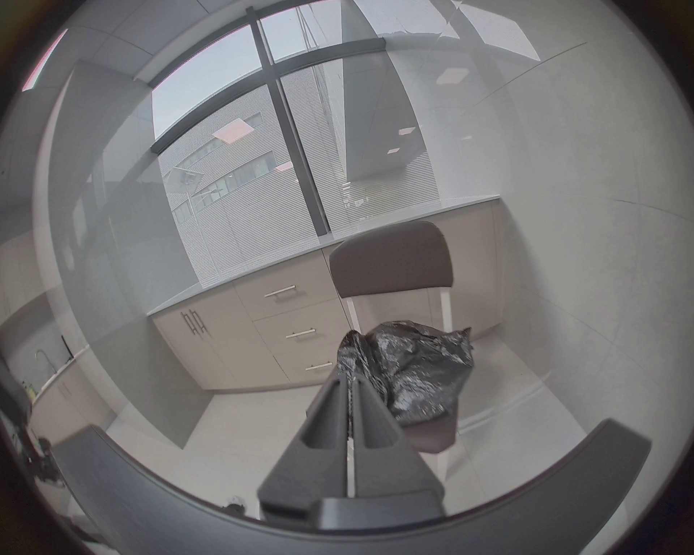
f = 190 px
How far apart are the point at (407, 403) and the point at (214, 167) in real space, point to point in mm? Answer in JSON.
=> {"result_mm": 1668}
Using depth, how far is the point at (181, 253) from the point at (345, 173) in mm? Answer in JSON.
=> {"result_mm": 1419}
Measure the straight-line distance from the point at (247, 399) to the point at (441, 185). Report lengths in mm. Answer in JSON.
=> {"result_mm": 1918}
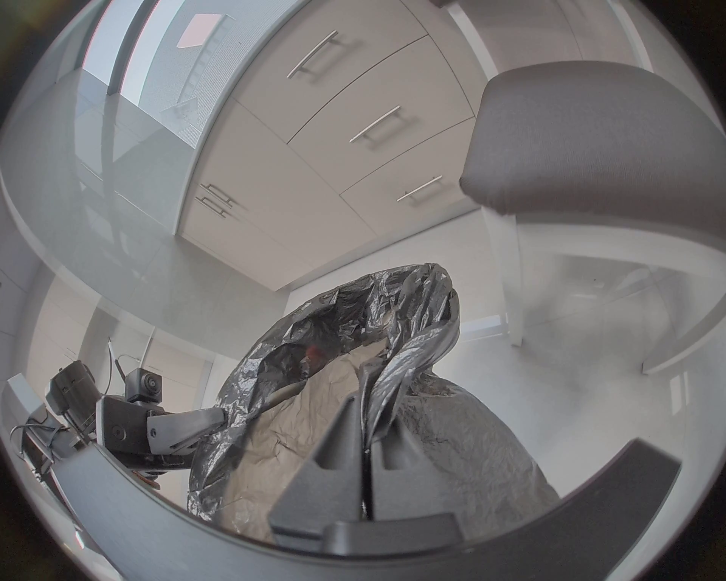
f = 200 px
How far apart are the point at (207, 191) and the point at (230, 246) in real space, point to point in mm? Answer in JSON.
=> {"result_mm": 322}
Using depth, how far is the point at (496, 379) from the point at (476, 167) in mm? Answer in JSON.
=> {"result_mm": 450}
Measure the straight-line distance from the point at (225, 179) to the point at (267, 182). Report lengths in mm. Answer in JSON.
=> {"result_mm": 163}
